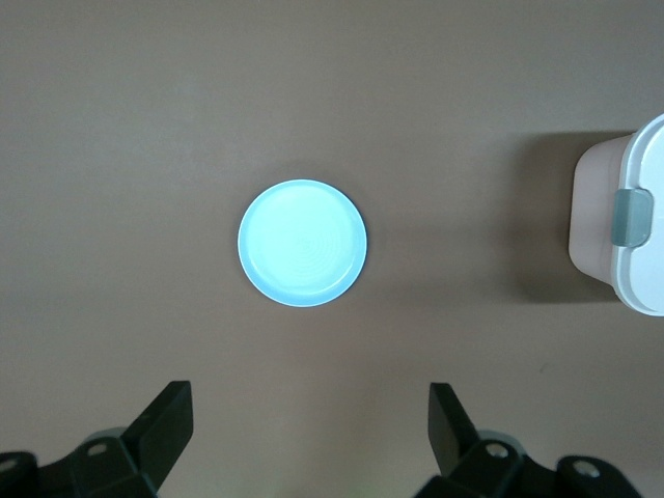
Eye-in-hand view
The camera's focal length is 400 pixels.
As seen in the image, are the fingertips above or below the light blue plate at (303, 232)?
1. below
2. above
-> 1
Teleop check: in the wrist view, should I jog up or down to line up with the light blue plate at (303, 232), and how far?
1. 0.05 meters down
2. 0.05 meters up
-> 2
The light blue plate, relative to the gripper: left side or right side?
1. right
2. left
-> 2
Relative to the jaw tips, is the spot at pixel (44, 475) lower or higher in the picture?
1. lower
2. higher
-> 1
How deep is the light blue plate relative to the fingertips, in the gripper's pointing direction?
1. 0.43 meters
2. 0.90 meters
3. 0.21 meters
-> 1
